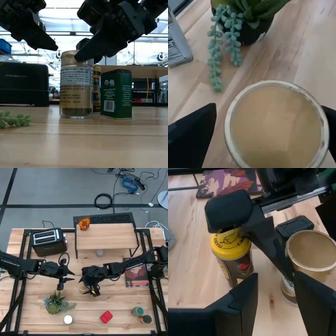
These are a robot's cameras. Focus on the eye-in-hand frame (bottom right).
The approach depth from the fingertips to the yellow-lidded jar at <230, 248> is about 7 cm.
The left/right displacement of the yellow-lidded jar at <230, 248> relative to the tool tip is 5 cm left.
